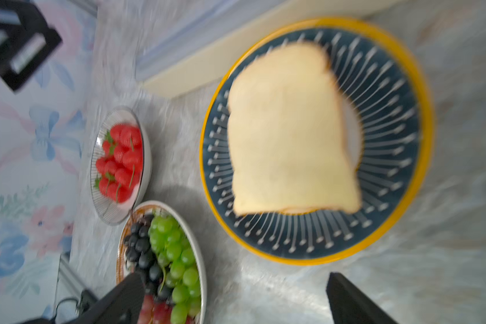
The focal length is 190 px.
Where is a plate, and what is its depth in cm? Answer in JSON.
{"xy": [374, 67], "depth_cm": 15.5}
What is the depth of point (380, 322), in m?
0.062
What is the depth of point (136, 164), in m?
0.344
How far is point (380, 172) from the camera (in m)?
0.156
